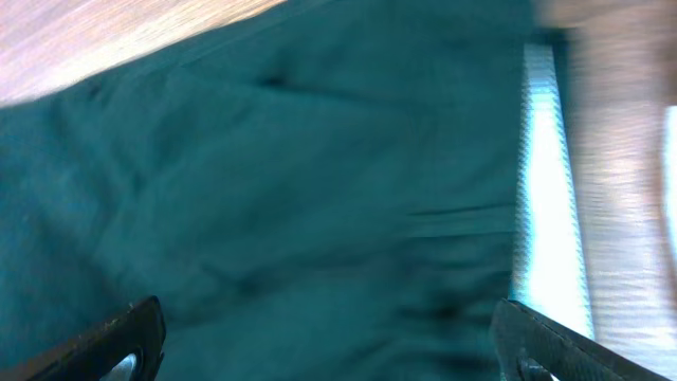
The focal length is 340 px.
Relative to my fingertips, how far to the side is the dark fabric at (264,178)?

0.044 meters left

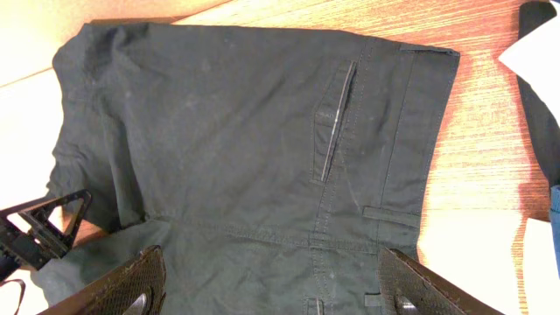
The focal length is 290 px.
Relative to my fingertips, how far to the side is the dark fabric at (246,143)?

0.038 meters left

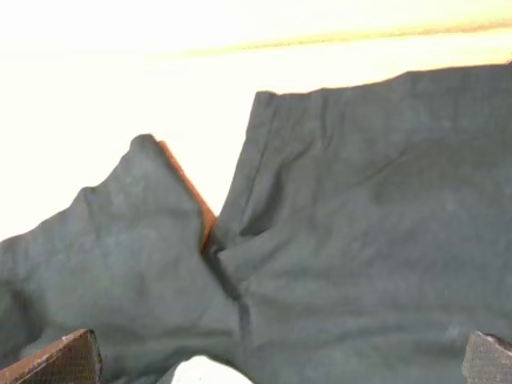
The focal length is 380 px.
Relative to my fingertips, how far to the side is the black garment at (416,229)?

0.094 meters right

